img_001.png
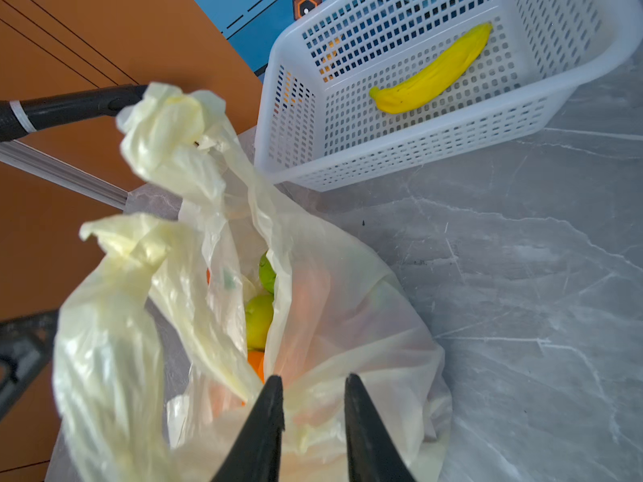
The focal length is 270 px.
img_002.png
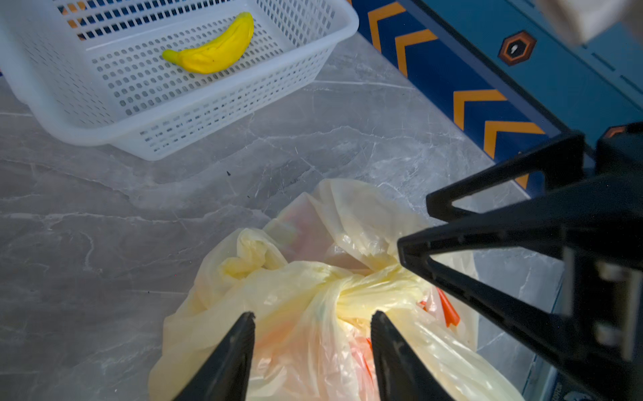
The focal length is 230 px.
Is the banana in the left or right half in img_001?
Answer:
Right.
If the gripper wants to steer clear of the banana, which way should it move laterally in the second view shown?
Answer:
Right.
